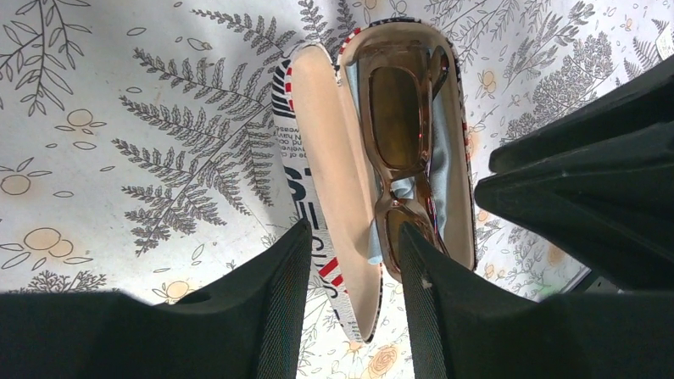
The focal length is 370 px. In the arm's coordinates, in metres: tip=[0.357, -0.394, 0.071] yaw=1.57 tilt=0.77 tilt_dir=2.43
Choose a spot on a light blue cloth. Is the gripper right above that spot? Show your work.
Light blue cloth: pixel (403, 187)
Spot straight below the gripper: (337, 212)
Offset right in the picture ≈ 0.041 m
Offset up in the picture ≈ 0.003 m
Picture right, in the arm's axes = (cos(yaw), sin(yaw)) = (cos(1.57), sin(1.57)) = (0.001, 1.000)
Picture up, in the arm's axes = (-sin(yaw), cos(yaw)) = (-1.000, 0.001)
Move = offset right * picture right + offset up * picture up = 0.041 * (0.001, 1.000) + 0.003 * (-1.000, 0.001) = (-0.003, 0.041) m
Goal = tip + move = (0.357, -0.394) + (-0.003, 0.041) = (0.354, -0.353) m
Distance to move = sqrt((-0.003)^2 + 0.041^2) = 0.041 m
Lined up (within 0.02 m)? 0.041 >= 0.02, so no
